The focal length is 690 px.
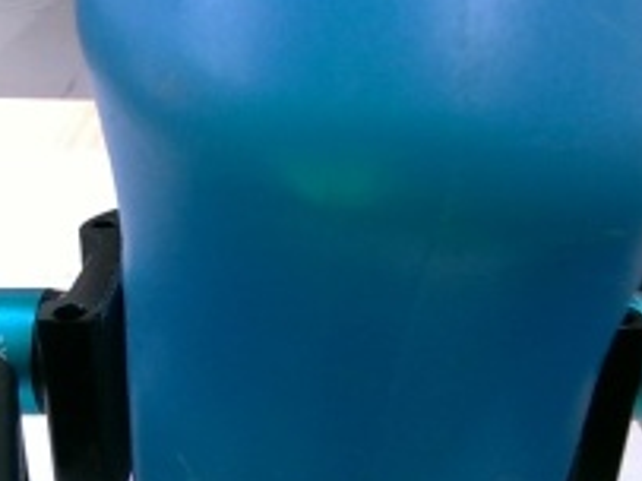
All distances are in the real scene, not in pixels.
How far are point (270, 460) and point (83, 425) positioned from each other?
30mm

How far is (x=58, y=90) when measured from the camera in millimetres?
2088

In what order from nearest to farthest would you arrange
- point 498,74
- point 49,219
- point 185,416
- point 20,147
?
point 498,74
point 185,416
point 49,219
point 20,147

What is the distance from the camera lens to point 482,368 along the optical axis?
57mm

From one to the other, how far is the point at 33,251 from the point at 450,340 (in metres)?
0.29

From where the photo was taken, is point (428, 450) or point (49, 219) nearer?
point (428, 450)

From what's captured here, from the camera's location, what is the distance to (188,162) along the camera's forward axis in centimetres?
5.0

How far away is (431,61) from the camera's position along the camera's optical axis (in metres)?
0.04

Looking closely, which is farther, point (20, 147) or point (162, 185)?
point (20, 147)

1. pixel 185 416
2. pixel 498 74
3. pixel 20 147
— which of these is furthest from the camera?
pixel 20 147

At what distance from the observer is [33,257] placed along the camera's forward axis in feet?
0.99

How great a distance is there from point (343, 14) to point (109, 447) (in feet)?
0.21

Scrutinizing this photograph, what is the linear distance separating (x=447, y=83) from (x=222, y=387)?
1.30 inches

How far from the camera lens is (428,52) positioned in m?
0.04

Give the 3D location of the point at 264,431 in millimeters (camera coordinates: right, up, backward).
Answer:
(-5, -17, -62)

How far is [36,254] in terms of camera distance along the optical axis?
0.30 m

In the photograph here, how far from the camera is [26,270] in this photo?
11.58 inches

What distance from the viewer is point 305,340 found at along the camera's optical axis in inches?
2.18

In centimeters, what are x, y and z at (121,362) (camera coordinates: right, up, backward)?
(-2.5, -1.5, -8.4)

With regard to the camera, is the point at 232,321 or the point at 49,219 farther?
the point at 49,219

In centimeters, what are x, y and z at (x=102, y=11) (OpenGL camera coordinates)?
(-1.7, 1.8, -5.2)
